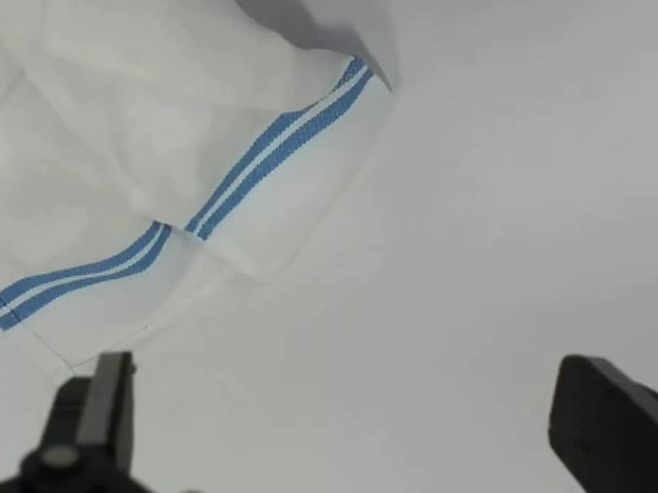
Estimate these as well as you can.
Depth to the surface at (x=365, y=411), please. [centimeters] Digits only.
55.3
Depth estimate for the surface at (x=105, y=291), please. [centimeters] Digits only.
46.0
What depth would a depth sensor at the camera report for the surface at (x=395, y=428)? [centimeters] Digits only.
56.7
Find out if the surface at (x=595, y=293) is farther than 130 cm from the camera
no
